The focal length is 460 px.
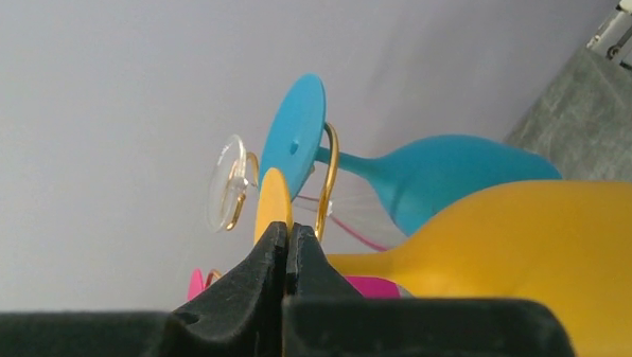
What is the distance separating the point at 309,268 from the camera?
10.6cm

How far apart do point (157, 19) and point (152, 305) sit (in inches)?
14.45

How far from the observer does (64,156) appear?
433mm

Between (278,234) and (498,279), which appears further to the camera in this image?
(498,279)

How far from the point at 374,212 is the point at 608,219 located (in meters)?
0.399

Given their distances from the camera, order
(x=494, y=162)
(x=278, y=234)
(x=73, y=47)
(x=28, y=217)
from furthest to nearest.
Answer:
(x=28, y=217) > (x=73, y=47) > (x=494, y=162) > (x=278, y=234)

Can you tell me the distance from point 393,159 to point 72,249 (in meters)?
0.404

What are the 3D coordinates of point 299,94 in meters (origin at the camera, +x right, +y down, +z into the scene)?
(-0.009, -0.045, 0.249)

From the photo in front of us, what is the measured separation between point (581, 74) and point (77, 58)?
487 millimetres

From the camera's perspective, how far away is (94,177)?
1.490ft

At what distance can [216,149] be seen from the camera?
1.532 ft

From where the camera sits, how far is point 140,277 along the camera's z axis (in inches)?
21.56

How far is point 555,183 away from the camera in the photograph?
0.198 m

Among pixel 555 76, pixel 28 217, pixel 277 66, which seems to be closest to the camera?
pixel 277 66

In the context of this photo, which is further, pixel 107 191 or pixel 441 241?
pixel 107 191

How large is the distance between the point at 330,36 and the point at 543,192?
28.0 cm

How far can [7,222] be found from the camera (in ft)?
1.517

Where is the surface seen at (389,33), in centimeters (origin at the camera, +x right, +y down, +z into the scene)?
(6.9, -13.7, 43.5)

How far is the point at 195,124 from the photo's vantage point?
0.445 m

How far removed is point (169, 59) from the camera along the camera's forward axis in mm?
401

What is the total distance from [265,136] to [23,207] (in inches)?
9.97

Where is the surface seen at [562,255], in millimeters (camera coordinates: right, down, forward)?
(94, 30, 175)
